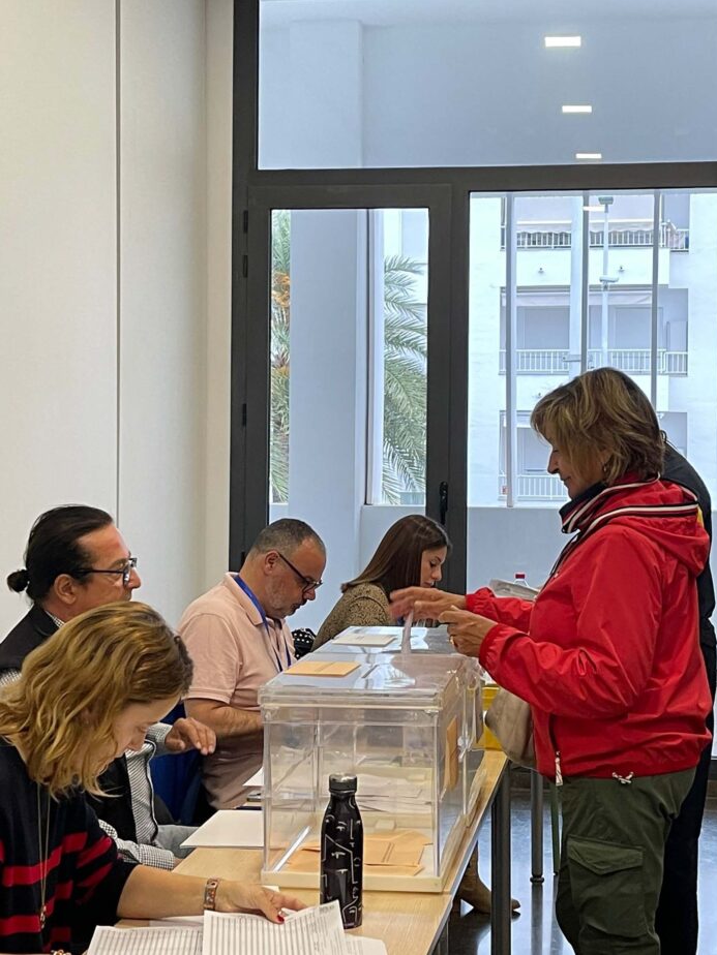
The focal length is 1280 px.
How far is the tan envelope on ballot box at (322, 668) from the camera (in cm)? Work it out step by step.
Edge pixels: (289, 668), (356, 669)
Real size ≈ 11.4 cm
Apparent size = √((356 − 289)² + (669 − 668)²) = 67 px
Depth = focal length × real size / apparent size = 1280 × 11.4 / 67 = 217.8 cm
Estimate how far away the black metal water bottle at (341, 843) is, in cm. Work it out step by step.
Edge pixels: (348, 775), (344, 929)
Real size ≈ 22.0 cm
Apparent size = √((348 − 344)² + (929 − 775)²) = 154 px
Depth = focal length × real size / apparent size = 1280 × 22.0 / 154 = 182.9 cm
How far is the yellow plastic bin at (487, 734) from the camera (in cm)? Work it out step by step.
Edge pixels: (488, 684), (490, 751)
Real size ≈ 15.7 cm
Apparent size = √((490 − 488)² + (751 − 684)²) = 67 px
Depth = focal length × real size / apparent size = 1280 × 15.7 / 67 = 299.9 cm
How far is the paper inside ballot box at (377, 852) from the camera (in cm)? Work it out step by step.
Edge pixels: (295, 850), (423, 853)
Real size ≈ 20.7 cm
Apparent size = √((423 − 295)² + (853 − 850)²) = 128 px
Depth = focal length × real size / apparent size = 1280 × 20.7 / 128 = 207.0 cm
